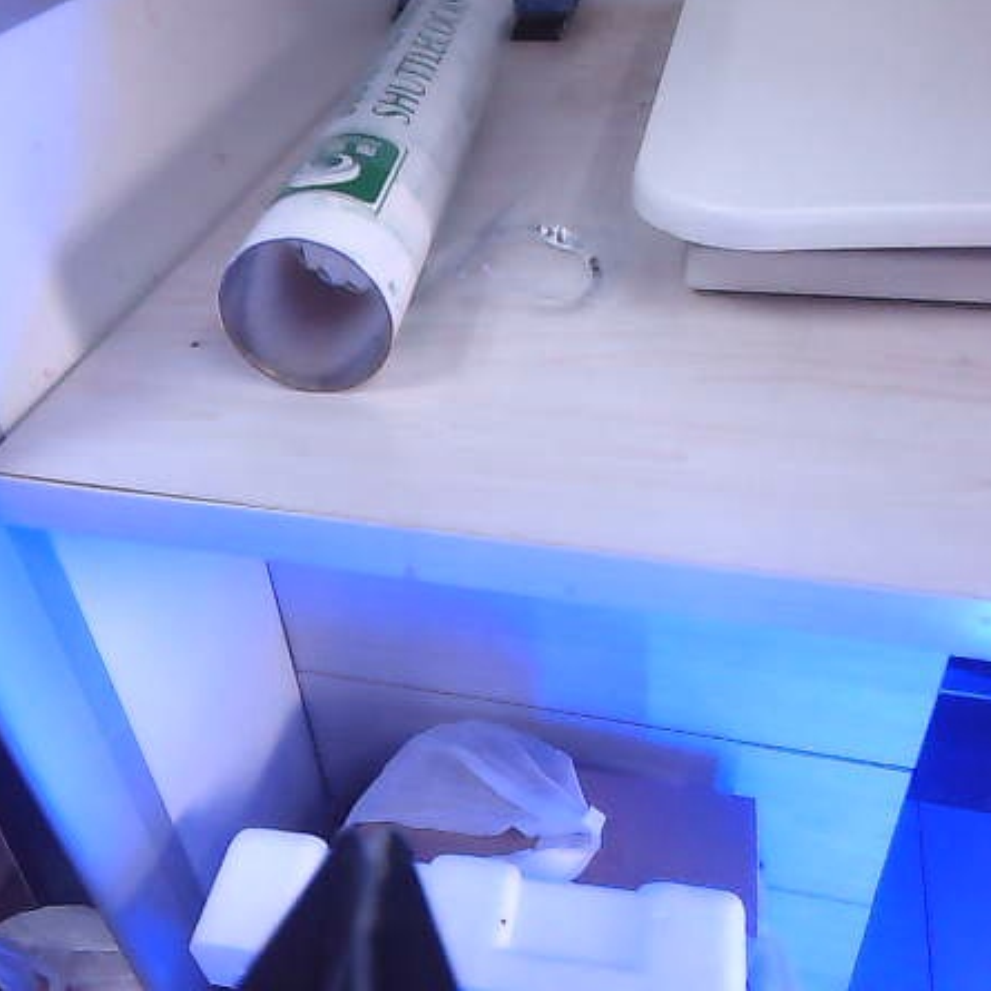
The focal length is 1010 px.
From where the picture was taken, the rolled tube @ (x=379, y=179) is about 0.42 meters away.
